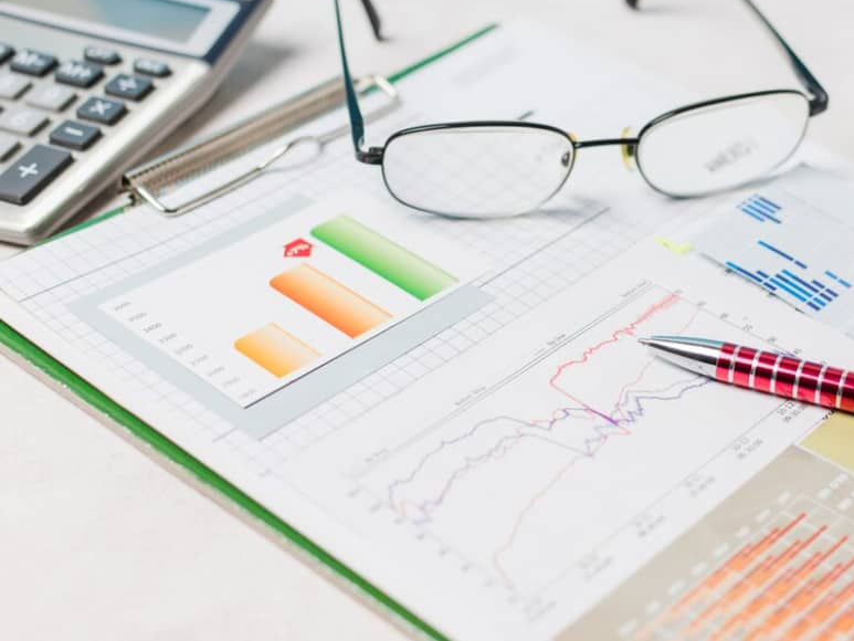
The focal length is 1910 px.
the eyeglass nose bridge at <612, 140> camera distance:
53 cm
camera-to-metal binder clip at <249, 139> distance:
55 cm
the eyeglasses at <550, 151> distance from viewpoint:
54 cm
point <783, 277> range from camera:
50 cm
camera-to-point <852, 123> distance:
57 cm
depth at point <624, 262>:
51 cm
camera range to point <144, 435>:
46 cm
